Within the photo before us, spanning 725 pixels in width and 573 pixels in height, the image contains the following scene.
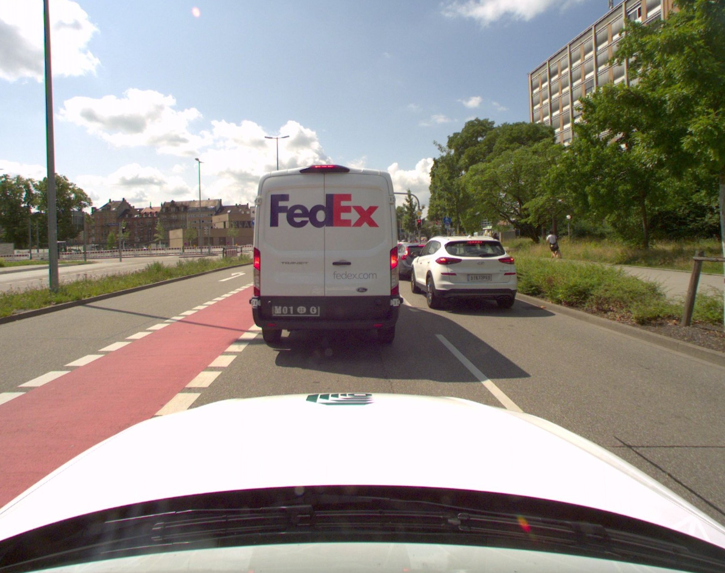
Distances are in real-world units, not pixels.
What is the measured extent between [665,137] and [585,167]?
11973mm

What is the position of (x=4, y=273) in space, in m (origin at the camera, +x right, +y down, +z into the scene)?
(-20.88, -0.72, 21.95)

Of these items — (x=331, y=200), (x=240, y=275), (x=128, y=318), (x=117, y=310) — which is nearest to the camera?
(x=331, y=200)

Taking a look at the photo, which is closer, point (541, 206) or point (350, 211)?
point (350, 211)

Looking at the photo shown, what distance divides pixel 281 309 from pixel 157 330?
2.96 metres

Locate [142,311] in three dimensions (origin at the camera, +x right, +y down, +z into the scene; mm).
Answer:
(-4997, 542, 8842)

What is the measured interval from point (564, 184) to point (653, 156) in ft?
40.0

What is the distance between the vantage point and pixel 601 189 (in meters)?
16.5

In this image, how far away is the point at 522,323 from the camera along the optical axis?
7752 millimetres

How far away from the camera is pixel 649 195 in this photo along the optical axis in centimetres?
1714

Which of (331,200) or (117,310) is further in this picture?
(117,310)

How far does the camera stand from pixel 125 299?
34.6ft

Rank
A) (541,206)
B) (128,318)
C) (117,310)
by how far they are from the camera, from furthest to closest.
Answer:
(541,206) > (117,310) > (128,318)

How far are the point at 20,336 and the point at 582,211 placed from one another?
19.5 m

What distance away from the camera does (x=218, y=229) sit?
251 feet

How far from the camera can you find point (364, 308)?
5261 millimetres

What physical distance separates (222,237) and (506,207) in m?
60.8

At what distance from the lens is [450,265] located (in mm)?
8793

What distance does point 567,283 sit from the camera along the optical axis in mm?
9079

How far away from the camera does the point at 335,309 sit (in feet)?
17.2

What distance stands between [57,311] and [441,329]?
8.44 meters

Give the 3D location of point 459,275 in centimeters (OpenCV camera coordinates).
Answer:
(202, -26, 877)

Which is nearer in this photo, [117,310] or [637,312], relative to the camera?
[637,312]
